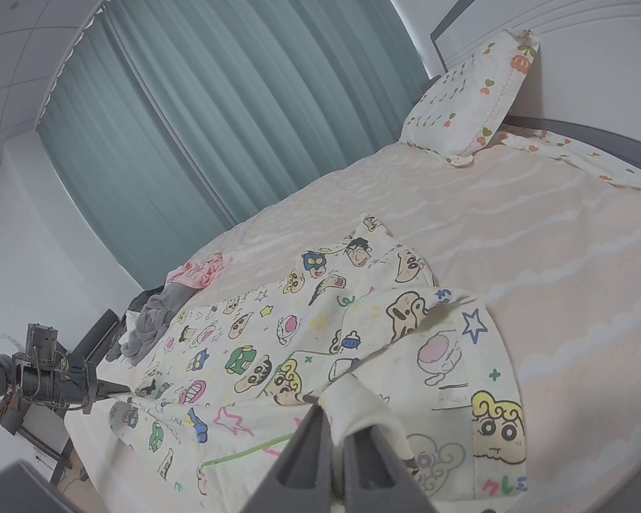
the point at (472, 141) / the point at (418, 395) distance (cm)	56.5
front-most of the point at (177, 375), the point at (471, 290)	point at (471, 290)
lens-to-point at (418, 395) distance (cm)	13.2
